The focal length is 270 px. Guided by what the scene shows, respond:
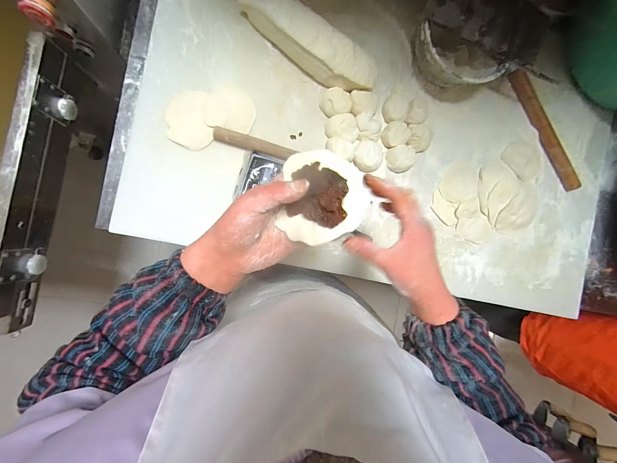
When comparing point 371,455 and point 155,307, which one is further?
point 155,307

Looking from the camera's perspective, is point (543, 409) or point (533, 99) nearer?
point (533, 99)

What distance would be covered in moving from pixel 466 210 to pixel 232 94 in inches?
20.45

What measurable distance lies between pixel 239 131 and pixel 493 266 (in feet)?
1.963

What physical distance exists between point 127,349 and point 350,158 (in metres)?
0.443

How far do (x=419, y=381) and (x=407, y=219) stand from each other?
0.148 meters

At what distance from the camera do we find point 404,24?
21.57 inches

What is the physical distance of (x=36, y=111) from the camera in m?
0.509

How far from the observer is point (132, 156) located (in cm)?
47.9

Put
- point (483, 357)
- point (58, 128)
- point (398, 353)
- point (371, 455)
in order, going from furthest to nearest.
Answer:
point (58, 128) → point (483, 357) → point (398, 353) → point (371, 455)

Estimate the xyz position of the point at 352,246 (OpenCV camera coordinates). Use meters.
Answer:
(0.044, 0.015, 0.270)

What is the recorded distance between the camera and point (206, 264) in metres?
0.254

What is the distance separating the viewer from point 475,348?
283 mm

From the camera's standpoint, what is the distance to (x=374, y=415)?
148mm

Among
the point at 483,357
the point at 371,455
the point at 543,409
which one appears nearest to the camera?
the point at 371,455

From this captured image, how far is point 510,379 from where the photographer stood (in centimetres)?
144.7

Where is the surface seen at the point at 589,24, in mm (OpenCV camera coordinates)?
(573, -421, 555)

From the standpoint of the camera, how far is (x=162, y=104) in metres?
0.475

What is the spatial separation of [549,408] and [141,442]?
1.191 m

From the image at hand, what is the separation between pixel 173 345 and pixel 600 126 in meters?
0.935

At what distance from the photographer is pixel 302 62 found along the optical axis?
1.620 feet

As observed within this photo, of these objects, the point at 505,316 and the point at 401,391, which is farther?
the point at 505,316

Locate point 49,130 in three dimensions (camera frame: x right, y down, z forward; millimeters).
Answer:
(-516, -202, 543)
